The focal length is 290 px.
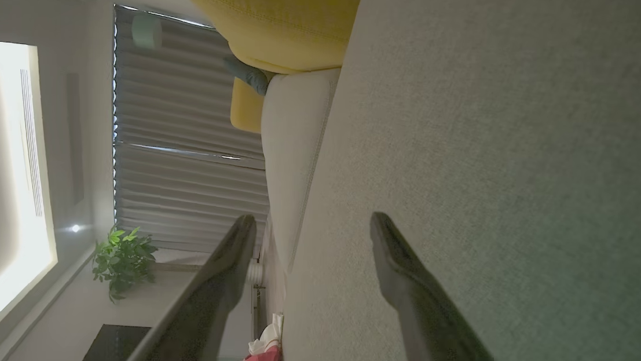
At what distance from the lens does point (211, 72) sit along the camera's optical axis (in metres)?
3.505

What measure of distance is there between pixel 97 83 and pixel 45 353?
9.181 ft

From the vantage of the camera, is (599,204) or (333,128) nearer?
(599,204)

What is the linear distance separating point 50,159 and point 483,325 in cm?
387.9

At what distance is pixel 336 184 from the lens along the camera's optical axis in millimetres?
312

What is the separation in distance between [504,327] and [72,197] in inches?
168.62

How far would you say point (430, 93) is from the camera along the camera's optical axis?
186mm

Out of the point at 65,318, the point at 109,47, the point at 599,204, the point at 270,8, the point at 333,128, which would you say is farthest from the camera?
the point at 109,47

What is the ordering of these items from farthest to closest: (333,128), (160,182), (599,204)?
(160,182), (333,128), (599,204)

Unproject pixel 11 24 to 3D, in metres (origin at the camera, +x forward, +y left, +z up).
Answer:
(2.110, 2.454, 1.257)

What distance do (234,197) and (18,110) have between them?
7.839 ft

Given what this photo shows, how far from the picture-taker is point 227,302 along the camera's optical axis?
7.7 centimetres

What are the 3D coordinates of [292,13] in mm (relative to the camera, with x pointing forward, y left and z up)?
(503, 48, 286)

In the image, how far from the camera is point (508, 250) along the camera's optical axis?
0.407 ft

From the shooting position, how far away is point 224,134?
12.362 ft

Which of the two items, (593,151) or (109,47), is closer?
(593,151)

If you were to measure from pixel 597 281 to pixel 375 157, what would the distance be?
16.1cm

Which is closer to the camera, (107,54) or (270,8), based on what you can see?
(270,8)

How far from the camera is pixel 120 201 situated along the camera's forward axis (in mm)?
3714

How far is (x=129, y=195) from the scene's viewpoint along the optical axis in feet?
12.205

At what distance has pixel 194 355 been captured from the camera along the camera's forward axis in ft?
0.191

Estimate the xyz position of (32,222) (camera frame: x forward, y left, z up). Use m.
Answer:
(2.531, 2.777, -0.400)

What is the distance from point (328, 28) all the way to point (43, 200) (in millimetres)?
3330
